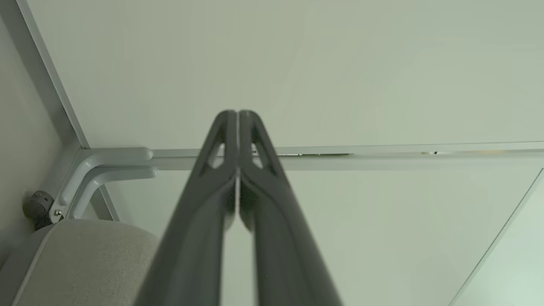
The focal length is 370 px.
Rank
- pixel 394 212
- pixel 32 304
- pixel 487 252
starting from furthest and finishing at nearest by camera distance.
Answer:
1. pixel 487 252
2. pixel 394 212
3. pixel 32 304

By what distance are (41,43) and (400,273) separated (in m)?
1.197

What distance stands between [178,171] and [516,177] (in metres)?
0.805

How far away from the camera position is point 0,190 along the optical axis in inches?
24.69

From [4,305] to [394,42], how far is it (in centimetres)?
78.3

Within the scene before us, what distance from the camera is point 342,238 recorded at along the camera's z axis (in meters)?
1.107

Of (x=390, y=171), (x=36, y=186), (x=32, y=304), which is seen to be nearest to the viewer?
(x=32, y=304)

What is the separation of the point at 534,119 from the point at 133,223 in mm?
1003

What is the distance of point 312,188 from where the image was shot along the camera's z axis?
947mm

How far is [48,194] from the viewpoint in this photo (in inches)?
28.63

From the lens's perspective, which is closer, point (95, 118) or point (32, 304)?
point (32, 304)

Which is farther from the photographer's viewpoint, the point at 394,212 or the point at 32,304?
the point at 394,212

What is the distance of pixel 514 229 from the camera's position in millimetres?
1095

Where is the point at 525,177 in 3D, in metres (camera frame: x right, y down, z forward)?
(0.597, 0.055, 0.941)

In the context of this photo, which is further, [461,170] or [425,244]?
[425,244]

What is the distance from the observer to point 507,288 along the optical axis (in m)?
1.345

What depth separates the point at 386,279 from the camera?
128.5 cm

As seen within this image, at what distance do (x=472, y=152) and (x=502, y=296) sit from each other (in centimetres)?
78.4

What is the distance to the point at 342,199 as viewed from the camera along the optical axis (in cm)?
98.3

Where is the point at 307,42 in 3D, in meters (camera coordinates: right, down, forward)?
(0.066, -0.204, 0.669)

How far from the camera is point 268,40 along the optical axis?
65.9cm

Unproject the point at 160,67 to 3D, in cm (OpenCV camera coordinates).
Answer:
(-21.9, -16.6, 68.7)

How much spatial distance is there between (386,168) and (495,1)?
0.417 metres
